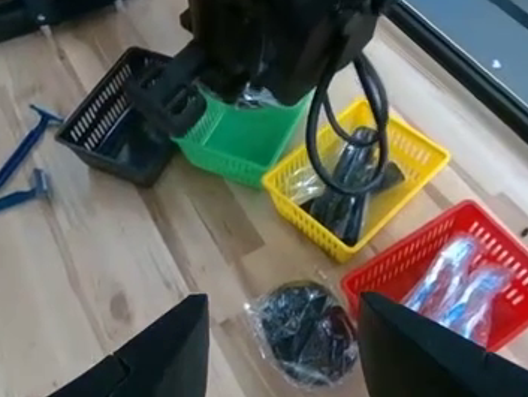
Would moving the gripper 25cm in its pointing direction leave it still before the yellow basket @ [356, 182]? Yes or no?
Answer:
yes
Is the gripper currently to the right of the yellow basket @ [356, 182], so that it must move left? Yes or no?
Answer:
no
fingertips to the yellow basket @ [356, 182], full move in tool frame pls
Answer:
10.3cm right, 7.4cm down and 37.9cm forward
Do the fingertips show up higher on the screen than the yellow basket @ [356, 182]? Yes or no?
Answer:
no
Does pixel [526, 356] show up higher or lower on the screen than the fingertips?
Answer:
lower
